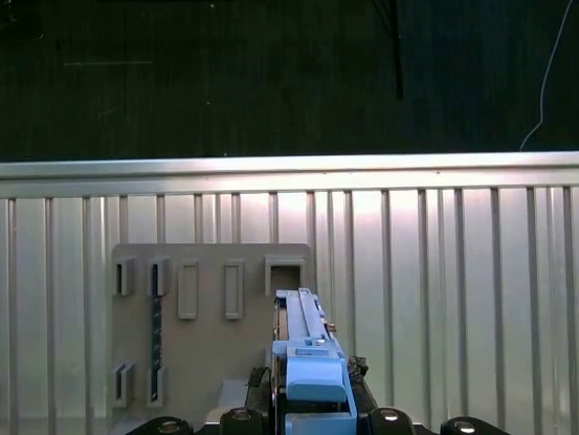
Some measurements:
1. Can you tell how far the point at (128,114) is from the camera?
approx. 48.7 in
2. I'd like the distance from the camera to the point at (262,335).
approx. 16.9 in
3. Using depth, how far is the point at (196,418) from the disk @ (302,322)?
approx. 11.8 in
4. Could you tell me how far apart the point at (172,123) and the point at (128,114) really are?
approx. 5.4 in
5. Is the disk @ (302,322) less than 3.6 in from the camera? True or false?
false
